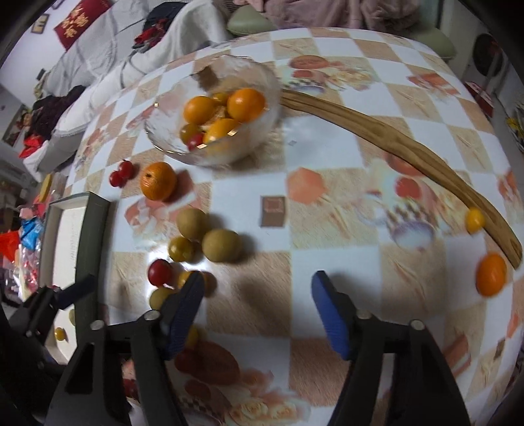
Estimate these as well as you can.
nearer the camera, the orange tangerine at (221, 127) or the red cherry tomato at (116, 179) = the orange tangerine
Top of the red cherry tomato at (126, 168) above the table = 1.7 centimeters
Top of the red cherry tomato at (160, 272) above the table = 1.8 centimeters
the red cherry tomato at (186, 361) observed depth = 12.1 centimeters
